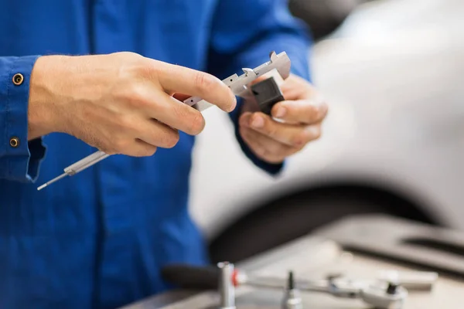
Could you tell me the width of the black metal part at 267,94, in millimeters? The estimated width of the black metal part at 267,94 is 24 millimeters.
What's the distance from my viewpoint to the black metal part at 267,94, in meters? The estimated depth of the black metal part at 267,94 from the camera is 0.786 meters.
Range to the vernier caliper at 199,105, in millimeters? The vernier caliper at 199,105 lies at roughly 709 millimeters from the camera.
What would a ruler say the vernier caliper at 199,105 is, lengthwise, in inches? The longest visible dimension of the vernier caliper at 199,105 is 9.1 inches.
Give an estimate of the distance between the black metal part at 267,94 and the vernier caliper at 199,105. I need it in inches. The distance from the black metal part at 267,94 to the vernier caliper at 199,105 is 3.8 inches.
